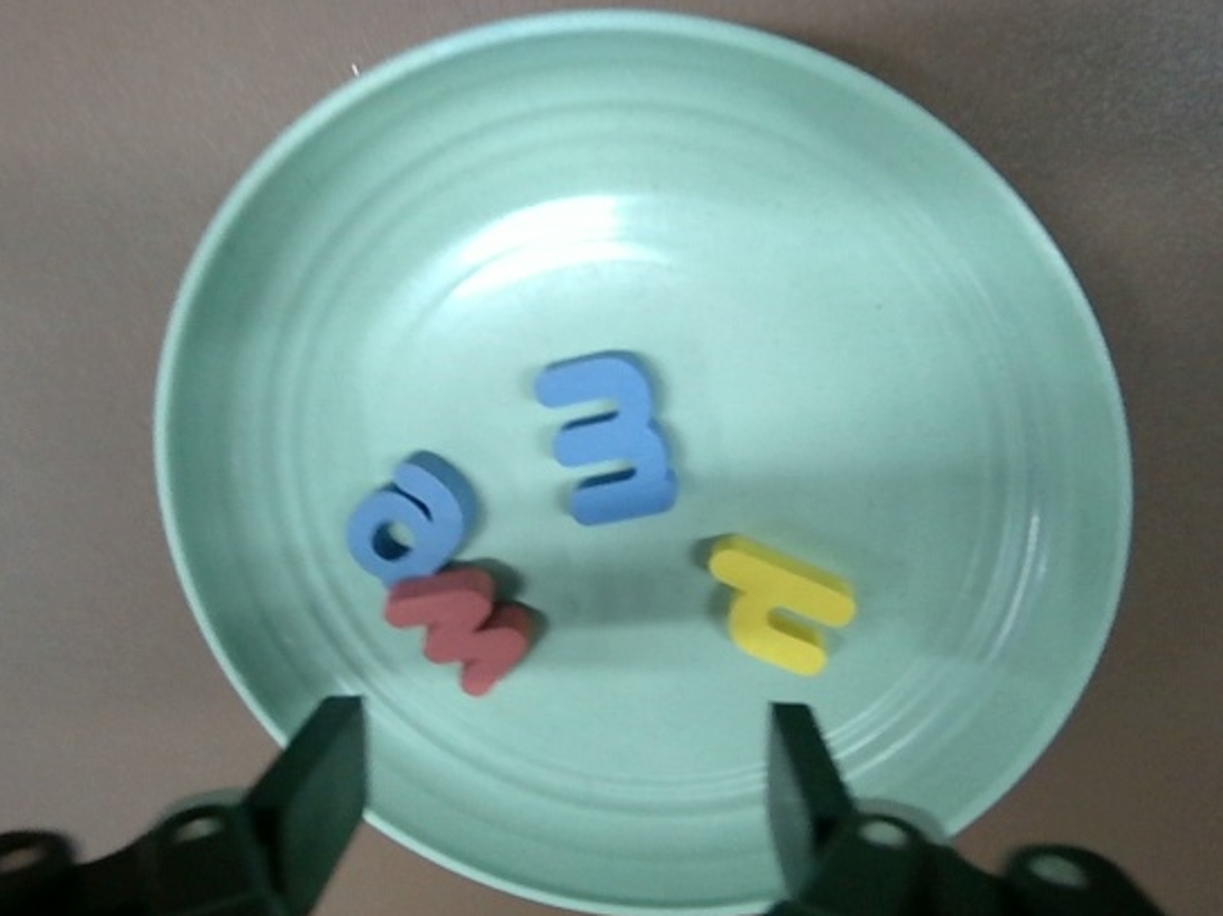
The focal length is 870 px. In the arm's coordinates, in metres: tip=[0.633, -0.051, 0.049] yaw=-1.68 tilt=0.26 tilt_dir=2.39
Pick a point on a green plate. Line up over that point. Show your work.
Green plate: pixel (696, 196)
Spot straight below the gripper: (610, 629)
Gap right in the picture ≈ 0.020 m
Gap up in the picture ≈ 0.102 m
Picture right, in the arm's axes = (cos(yaw), sin(yaw)) = (cos(-1.68), sin(-1.68)) = (-0.109, -0.994)
Picture up, in the arm's axes = (-sin(yaw), cos(yaw)) = (0.994, -0.109)
Move = gap right * picture right + gap up * picture up = 0.020 * (-0.109, -0.994) + 0.102 * (0.994, -0.109) = (0.099, -0.031) m
Goal = tip + move = (0.633, -0.051) + (0.099, -0.031) = (0.732, -0.082) m
Length of the move = sqrt(0.099^2 + (-0.031)^2) = 0.104 m
Lined up to begin with (within 0.02 m)? 0.104 >= 0.02, so no
